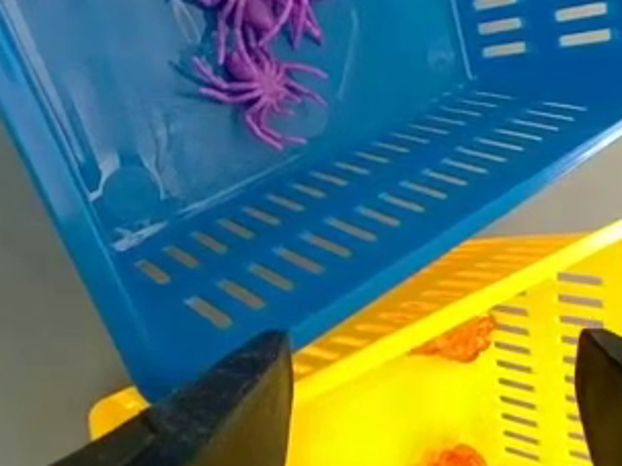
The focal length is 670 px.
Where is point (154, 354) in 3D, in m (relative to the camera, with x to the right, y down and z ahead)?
(-0.023, 0.018, 0.101)

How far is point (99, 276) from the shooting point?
3.64 inches

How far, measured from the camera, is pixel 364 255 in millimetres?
129

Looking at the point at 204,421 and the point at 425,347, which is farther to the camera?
the point at 425,347

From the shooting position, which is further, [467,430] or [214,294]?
[467,430]

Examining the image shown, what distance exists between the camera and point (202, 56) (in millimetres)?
155

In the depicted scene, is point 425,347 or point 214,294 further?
point 425,347

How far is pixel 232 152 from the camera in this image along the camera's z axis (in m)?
0.162

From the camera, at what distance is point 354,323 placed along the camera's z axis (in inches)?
5.56

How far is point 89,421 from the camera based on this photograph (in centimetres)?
15.3

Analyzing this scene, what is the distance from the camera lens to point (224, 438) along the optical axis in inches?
2.80

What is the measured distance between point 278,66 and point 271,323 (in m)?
0.074

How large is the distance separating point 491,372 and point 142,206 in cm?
13.3

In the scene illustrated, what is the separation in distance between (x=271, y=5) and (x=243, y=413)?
0.359 feet

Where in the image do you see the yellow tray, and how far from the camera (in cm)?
(438,444), 21.4 cm

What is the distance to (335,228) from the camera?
0.465 feet

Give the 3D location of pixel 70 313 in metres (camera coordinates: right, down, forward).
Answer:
(-0.052, 0.017, 0.148)
